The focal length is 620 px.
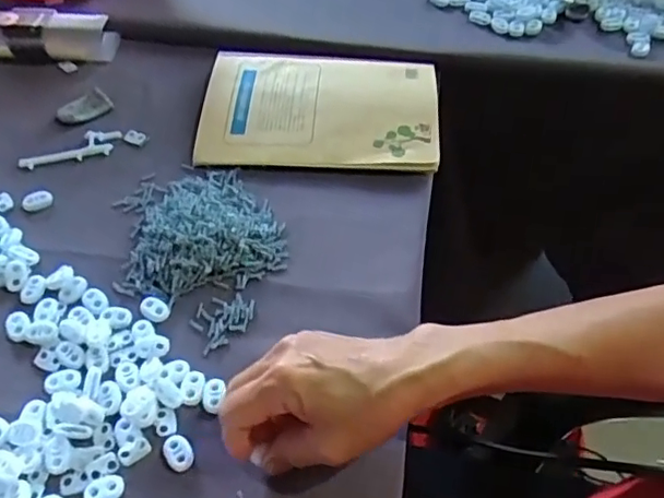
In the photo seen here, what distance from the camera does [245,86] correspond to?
581 millimetres

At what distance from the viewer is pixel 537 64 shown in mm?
597

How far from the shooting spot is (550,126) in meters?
0.647

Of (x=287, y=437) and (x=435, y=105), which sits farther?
(x=435, y=105)

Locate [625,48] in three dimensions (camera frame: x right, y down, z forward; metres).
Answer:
(0.289, -0.198, 0.602)

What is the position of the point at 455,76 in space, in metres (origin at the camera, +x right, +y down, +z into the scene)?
(0.124, -0.171, 0.614)

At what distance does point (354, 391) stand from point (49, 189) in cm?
34.1

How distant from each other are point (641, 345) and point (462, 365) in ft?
0.334

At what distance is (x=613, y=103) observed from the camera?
609 millimetres

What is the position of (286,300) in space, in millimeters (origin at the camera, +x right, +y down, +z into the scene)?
(-33, 38, 453)

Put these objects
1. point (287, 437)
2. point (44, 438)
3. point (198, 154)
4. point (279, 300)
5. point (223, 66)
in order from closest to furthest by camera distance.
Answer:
point (287, 437) → point (44, 438) → point (279, 300) → point (198, 154) → point (223, 66)

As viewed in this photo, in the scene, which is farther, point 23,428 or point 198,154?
point 198,154

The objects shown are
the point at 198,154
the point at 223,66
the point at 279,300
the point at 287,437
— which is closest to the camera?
the point at 287,437

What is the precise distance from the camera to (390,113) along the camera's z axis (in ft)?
1.808

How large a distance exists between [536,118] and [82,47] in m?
0.467

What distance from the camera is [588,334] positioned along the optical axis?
344mm

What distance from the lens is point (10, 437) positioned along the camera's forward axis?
389mm

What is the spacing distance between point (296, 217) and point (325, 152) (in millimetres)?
70

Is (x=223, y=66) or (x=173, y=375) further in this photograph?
(x=223, y=66)

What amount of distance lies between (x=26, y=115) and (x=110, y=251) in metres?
0.195

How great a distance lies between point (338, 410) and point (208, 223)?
204 mm

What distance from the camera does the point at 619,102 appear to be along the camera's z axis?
60.6 cm

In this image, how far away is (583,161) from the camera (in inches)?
26.62
